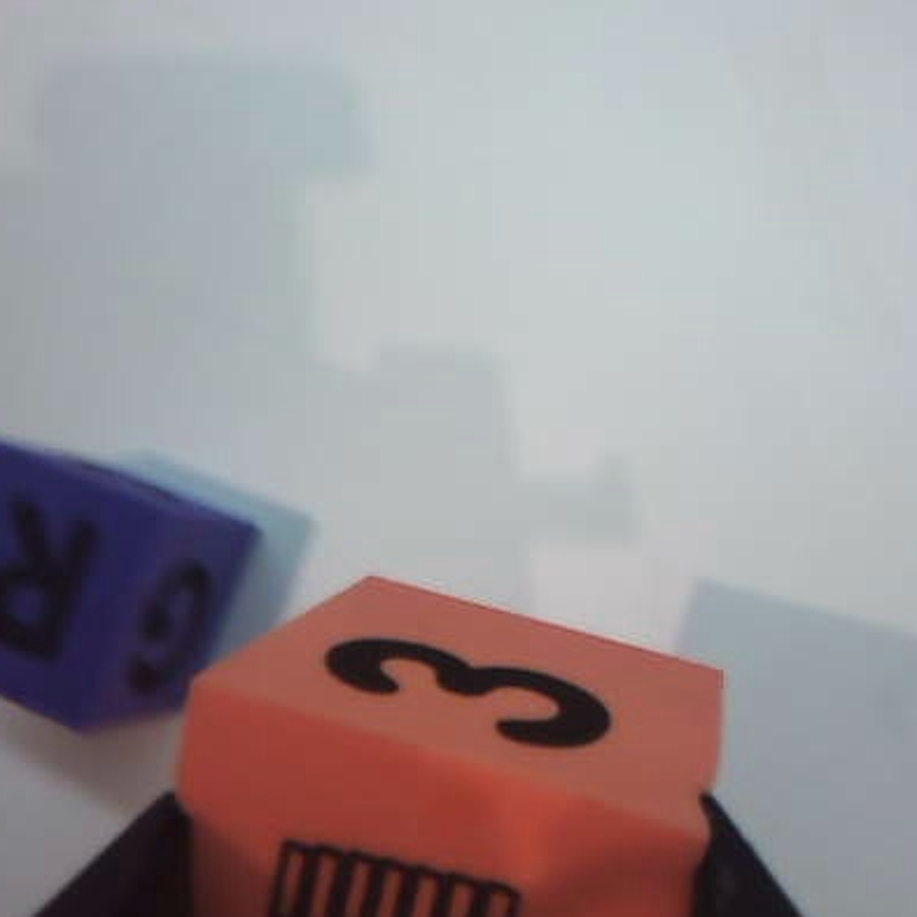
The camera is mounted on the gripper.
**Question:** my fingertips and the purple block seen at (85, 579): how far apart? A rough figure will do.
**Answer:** 16 cm

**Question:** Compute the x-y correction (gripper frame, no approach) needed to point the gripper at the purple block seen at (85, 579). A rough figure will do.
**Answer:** 9 cm to the left, 7 cm down

